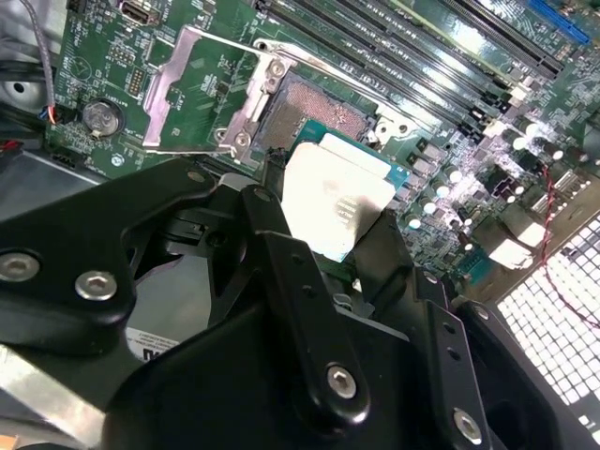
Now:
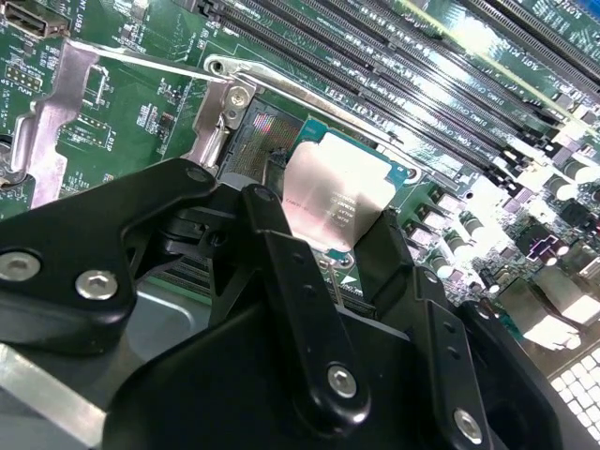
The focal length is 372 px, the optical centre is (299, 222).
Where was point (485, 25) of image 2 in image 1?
[456, 17]
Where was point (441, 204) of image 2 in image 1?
[426, 152]
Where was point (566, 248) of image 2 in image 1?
[522, 189]
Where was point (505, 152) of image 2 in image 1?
[473, 111]
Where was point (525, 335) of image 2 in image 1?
[490, 255]
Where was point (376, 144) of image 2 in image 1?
[377, 106]
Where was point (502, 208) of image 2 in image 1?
[473, 157]
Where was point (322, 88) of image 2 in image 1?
[338, 63]
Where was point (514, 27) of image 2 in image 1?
[476, 18]
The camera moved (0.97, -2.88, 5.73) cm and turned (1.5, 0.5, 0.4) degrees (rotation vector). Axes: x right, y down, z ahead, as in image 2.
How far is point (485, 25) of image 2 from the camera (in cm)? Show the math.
In image 1: (456, 17)
Lens distortion: small
Without the rotation = (456, 17) rotated by (-1.5, -0.5, -0.4) degrees = (449, 29)
Disparity in x = 449 − 485 = -36 px
Pixels from centre = 449 − 299 = 150 px
Depth = (focal length × move right − pixels from centre × move ahead) ÷ disparity = (372 × 0.97 − 150 × 5.73) ÷ (-36) = (360.84 − 859.5) ÷ (-36) = -498.66 ÷ (-36) = 13.9 cm
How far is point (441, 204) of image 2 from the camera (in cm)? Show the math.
In image 1: (426, 152)
Lens distortion: small
Without the rotation = (426, 152) rotated by (-1.5, -0.5, -0.4) degrees = (421, 161)
Disparity in y = 161 − 204 = -43 px
Pixels from centre = 161 − 222 = -61 px
Depth = (focal length × move down − pixels from centre × move ahead) ÷ disparity = (372 × (-2.88) − (-61) × 5.73) ÷ (-43) = (-1071.36 − (-349.53)) ÷ (-43) = -721.83 ÷ (-43) = 16.8 cm
